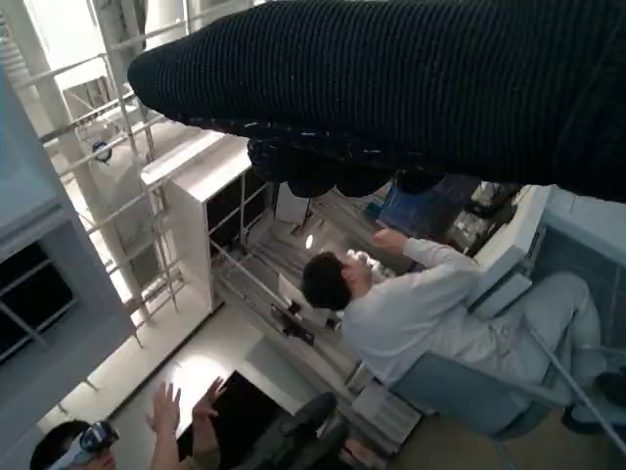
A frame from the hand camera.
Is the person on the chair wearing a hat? No, their dark hair is uncovered.
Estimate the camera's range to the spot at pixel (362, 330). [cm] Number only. 108.9
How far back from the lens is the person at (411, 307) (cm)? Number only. 104.3
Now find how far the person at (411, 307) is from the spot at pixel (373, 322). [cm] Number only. 11.0
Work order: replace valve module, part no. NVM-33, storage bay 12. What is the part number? NVM-33
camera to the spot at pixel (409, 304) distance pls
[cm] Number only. 104.5
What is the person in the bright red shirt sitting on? The shirt is white or light grey; they're on a grey chair.
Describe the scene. A tilted view of an indoor workspace shows a dark-haired person in light clothing sitting on a grey chair at a white table. Another person at the bottom left has both hands raised and wears a device on their head. A large black ribbed shape covers the top of the view, and there are white bars and bright windows at the left.
